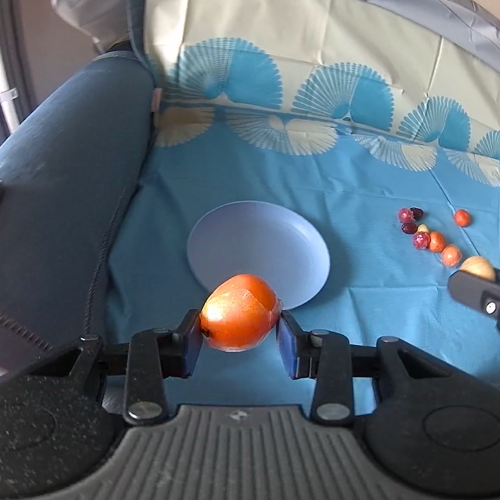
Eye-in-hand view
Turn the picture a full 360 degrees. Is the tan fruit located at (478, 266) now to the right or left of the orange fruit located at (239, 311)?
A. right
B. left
A. right
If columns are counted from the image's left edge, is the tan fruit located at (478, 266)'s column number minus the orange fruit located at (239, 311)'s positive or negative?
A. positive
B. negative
A. positive
